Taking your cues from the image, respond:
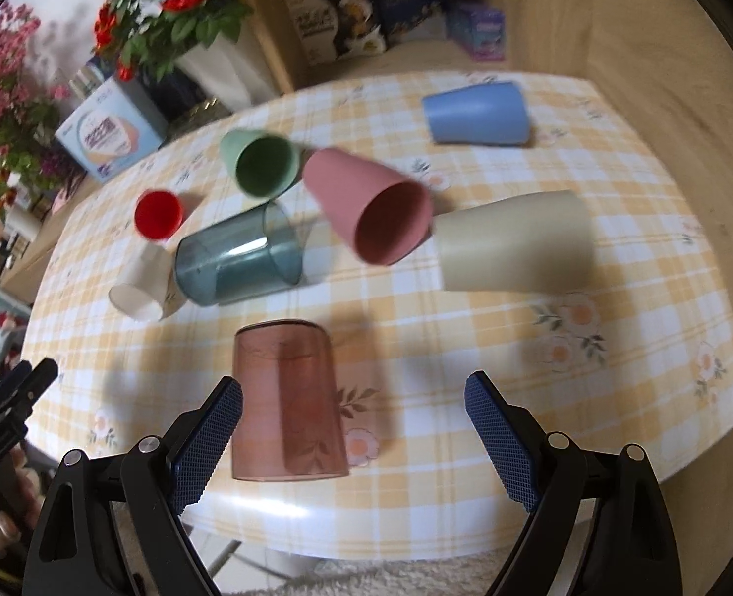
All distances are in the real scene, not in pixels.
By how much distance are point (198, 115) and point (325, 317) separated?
2.176ft

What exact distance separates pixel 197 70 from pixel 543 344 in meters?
0.602

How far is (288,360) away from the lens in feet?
0.536

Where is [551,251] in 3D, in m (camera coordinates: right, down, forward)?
(0.112, -0.028, 0.160)

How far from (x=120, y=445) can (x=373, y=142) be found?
1.416ft

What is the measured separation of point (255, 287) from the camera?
0.732ft

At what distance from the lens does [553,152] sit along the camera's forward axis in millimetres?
269

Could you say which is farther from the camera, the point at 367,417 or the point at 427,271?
the point at 427,271

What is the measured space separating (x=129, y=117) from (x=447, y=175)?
0.686 metres

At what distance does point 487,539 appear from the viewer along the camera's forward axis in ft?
0.461

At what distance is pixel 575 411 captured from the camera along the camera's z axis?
16.5 cm

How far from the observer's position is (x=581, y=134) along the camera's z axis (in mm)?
278

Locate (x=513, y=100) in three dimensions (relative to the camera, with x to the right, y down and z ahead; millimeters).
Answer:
(143, -189, 225)

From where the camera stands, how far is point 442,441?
0.178m

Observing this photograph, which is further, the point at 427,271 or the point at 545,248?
the point at 427,271

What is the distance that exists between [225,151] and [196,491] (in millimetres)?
331

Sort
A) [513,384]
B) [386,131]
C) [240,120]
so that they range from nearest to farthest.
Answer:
[513,384]
[386,131]
[240,120]

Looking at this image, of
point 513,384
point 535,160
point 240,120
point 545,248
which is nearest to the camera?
point 545,248

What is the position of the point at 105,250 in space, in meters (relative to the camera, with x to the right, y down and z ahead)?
(-0.420, -0.079, 0.357)

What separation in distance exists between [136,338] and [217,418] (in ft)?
0.871

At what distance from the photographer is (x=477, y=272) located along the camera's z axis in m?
0.184

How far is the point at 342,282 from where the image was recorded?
24.3 centimetres

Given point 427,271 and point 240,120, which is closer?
point 427,271
